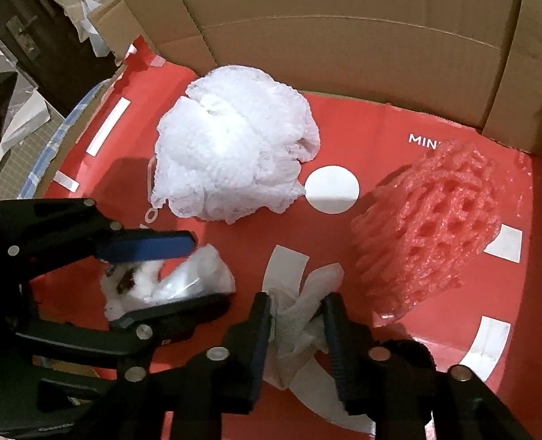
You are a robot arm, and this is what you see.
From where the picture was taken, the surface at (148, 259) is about 14 centimetres away.
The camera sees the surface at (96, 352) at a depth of 8 centimetres.
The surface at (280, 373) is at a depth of 11 centimetres.
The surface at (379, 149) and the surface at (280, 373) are 14 centimetres apart.
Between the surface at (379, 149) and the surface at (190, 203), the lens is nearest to the surface at (190, 203).
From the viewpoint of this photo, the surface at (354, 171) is 16 centimetres away.
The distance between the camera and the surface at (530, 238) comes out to 10 centimetres.
